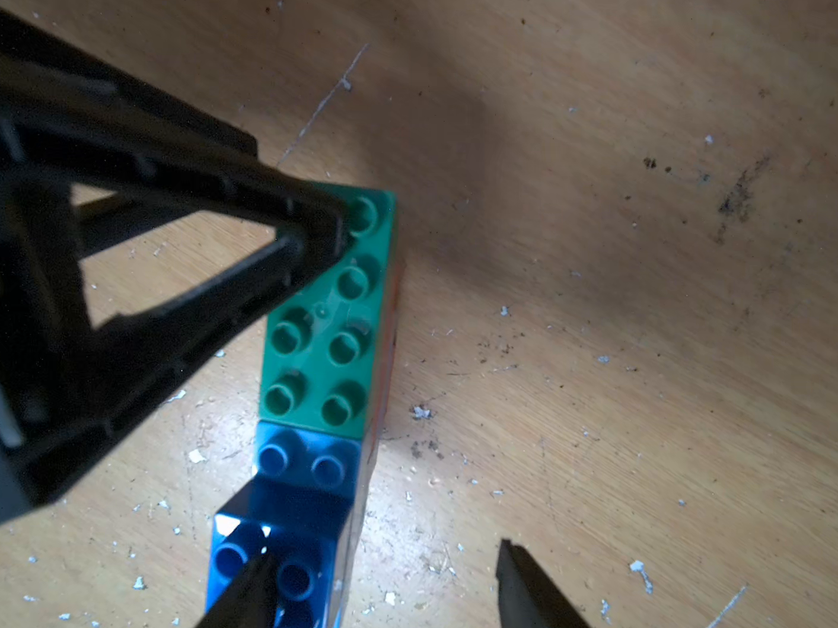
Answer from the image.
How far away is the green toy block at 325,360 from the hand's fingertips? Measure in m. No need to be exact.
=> 0.05 m
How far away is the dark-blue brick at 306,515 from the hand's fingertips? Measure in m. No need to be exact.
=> 0.02 m
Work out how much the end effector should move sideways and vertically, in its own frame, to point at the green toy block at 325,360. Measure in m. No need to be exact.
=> left: 0.01 m, then up: 0.04 m
